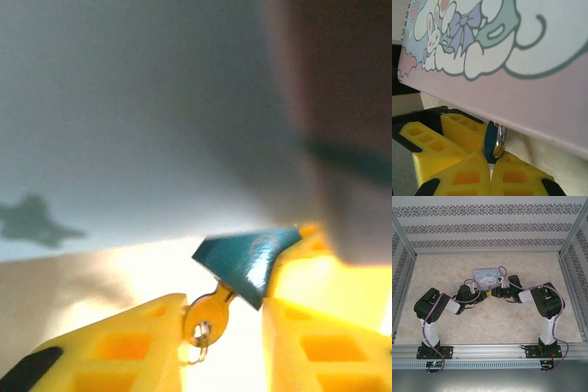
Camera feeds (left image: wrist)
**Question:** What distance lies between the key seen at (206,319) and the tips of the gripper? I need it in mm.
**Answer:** 9 mm

